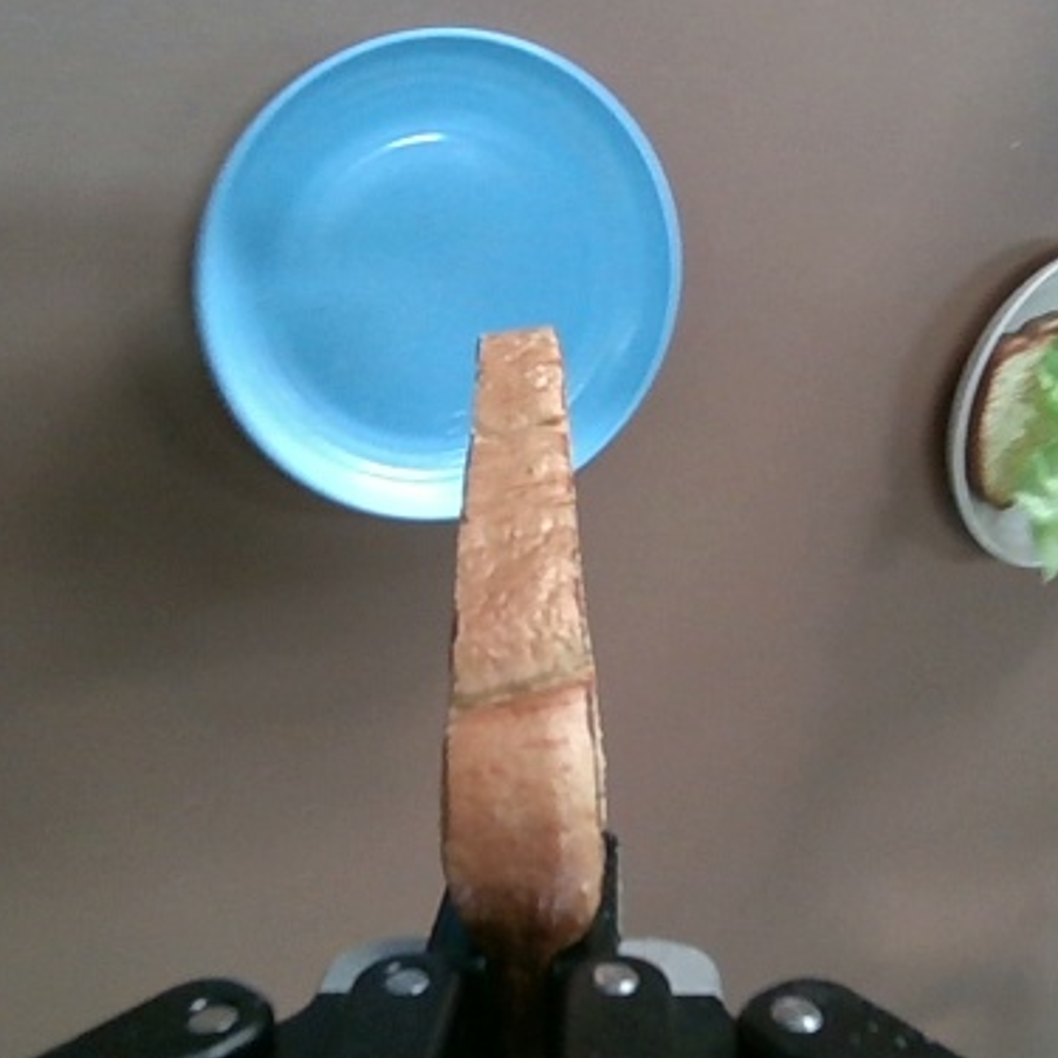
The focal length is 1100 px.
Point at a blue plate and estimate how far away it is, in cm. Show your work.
Pixel: (441, 187)
Edge pixels: (210, 357), (664, 179)
Size in pixels = √((664 − 210)² + (357 − 179)²) = 488 px
Physical size ≈ 19.8 cm
Depth = focal length × physical size ÷ size in pixels = 1100 × 19.8 ÷ 488 = 44.6 cm
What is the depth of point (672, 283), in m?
0.48
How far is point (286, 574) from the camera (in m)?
0.48
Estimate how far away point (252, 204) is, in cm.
40.5
